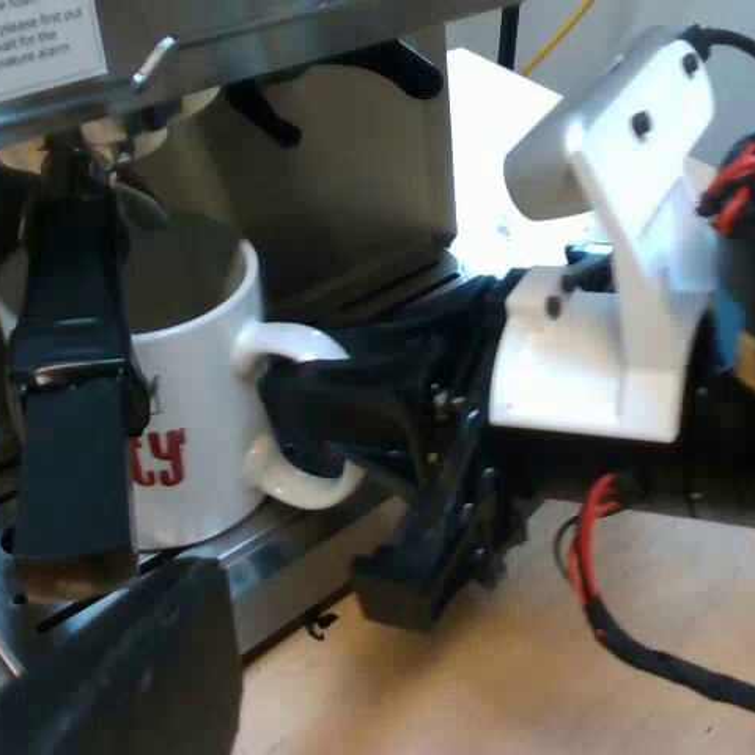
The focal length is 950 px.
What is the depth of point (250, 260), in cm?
32.2
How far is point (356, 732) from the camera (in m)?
0.36
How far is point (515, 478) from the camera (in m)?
0.27
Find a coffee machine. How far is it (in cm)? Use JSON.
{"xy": [318, 148], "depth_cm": 42.1}
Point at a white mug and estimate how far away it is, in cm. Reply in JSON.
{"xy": [206, 460], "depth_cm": 32.8}
